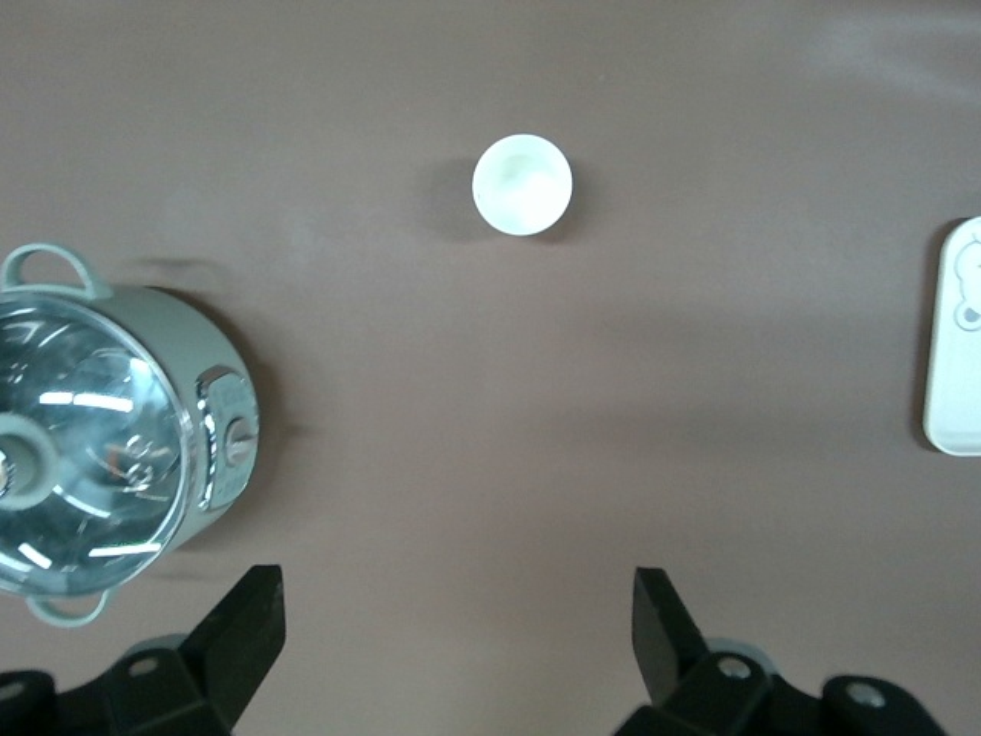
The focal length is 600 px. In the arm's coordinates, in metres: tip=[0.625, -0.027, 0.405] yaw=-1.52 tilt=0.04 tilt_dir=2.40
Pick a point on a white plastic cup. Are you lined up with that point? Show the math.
White plastic cup: pixel (523, 175)
Where the gripper would land: (496, 391)
Gap right in the picture ≈ 0.029 m
Gap up in the picture ≈ 0.192 m
Picture right, in the arm's axes = (cos(yaw), sin(yaw)) = (cos(-1.52), sin(-1.52)) = (0.051, -0.999)
Picture up, in the arm's axes = (-sin(yaw), cos(yaw)) = (0.999, 0.051)
Move = gap right × picture right + gap up × picture up = 0.029 × (0.051, -0.999) + 0.192 × (0.999, 0.051) = (0.193, -0.019) m
Target = tip + move = (0.625, -0.027) + (0.193, -0.019) = (0.818, -0.046) m
Length of the move = √(0.193² + (-0.019)²) = 0.194 m
Lined up (within 0.02 m)? 0.194 ≥ 0.02, so no
